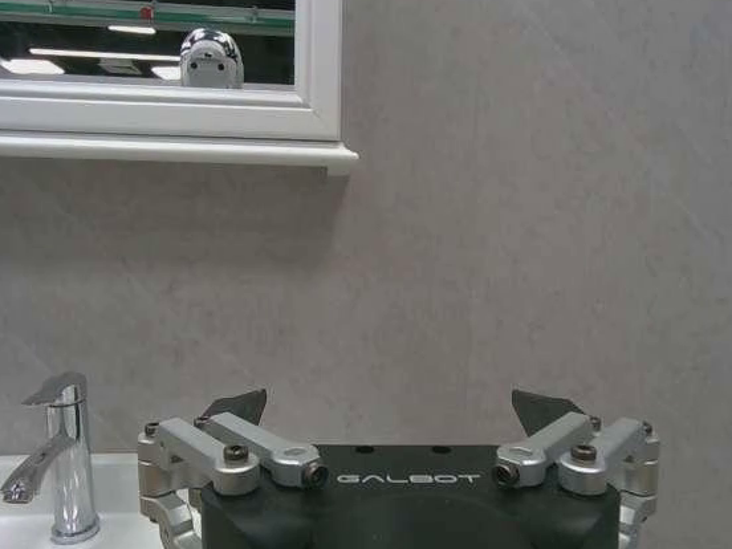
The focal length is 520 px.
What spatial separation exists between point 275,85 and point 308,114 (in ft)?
0.214

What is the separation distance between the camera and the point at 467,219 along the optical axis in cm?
67.9

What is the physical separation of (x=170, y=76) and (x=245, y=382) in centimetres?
38.3

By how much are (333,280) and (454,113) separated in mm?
265

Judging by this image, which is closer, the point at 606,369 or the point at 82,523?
the point at 82,523

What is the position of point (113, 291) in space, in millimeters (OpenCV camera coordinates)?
(-318, 21, 645)

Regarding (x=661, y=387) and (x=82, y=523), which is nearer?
(x=82, y=523)

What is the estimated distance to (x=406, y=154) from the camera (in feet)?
2.180

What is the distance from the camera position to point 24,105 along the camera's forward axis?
0.516 m

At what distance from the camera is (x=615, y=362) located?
0.715 m

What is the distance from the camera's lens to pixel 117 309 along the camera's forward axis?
2.125 ft

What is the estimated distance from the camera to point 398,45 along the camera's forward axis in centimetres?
65.2

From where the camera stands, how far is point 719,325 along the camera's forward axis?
2.373 feet

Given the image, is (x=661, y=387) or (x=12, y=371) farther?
(x=661, y=387)

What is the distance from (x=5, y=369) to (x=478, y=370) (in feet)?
1.997

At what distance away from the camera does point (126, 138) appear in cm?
53.5

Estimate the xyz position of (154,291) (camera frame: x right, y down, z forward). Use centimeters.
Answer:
(-26.8, 2.1, 65.0)

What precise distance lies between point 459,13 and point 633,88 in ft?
0.824

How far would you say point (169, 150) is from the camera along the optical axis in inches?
21.28

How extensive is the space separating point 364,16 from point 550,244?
14.97 inches

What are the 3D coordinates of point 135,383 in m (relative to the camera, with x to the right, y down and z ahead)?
(-0.296, 0.141, 0.658)
